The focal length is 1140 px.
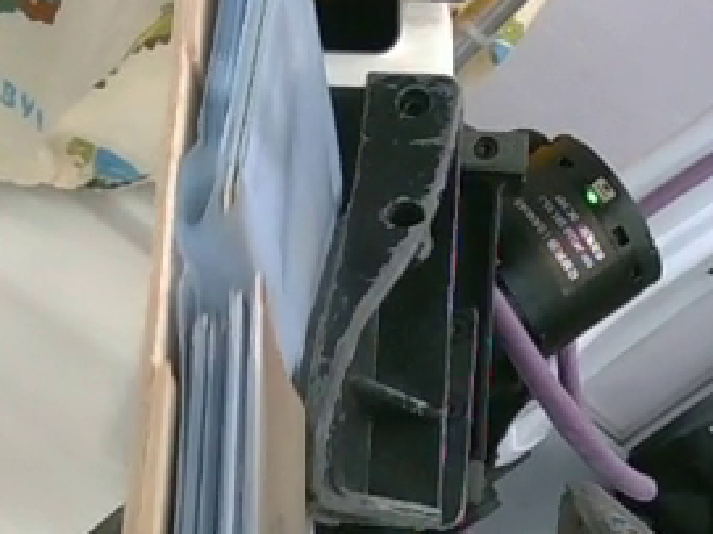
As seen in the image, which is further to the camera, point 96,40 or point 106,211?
point 106,211

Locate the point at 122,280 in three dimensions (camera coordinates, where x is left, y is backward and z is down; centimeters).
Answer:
(14.7, -72.5, 0.9)

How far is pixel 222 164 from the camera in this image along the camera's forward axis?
0.425 ft

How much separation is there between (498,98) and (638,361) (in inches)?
10.05

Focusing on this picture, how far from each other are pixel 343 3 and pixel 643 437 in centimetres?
75.7

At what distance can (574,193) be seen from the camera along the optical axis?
33.4 cm

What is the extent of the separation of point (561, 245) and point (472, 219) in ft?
0.197

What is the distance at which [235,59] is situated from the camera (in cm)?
14.0

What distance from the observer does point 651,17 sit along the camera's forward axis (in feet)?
2.633

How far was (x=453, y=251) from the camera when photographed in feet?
0.843

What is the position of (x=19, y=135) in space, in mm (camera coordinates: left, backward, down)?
(183, -632, -71)

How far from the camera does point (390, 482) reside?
235mm

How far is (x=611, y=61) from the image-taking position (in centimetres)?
82.5

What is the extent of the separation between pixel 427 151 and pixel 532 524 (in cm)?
63.4

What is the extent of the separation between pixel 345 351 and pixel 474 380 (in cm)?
6.2

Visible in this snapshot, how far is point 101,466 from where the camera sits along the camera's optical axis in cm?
62.1

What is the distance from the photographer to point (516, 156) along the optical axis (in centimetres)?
27.4

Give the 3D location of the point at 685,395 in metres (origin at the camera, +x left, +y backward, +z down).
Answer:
(-0.277, -0.945, 0.109)

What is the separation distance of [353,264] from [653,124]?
664mm
